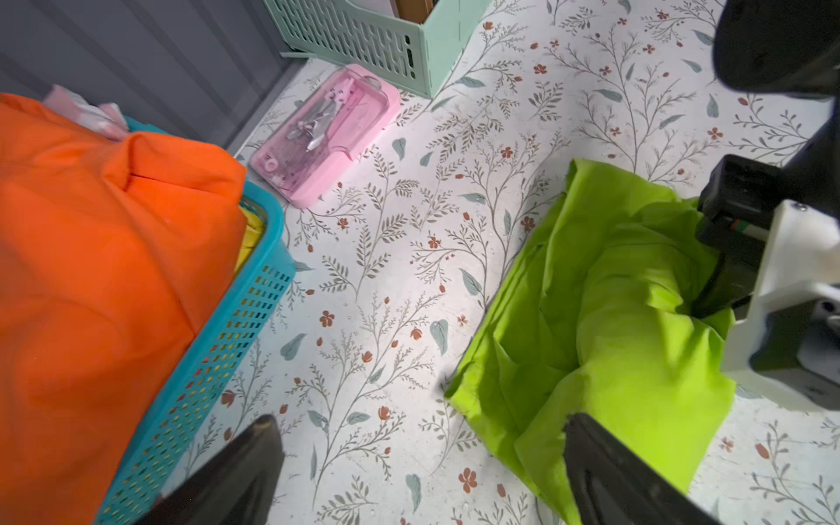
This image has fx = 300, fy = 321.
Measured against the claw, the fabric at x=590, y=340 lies right.
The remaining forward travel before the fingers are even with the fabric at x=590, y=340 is ten centimetres.
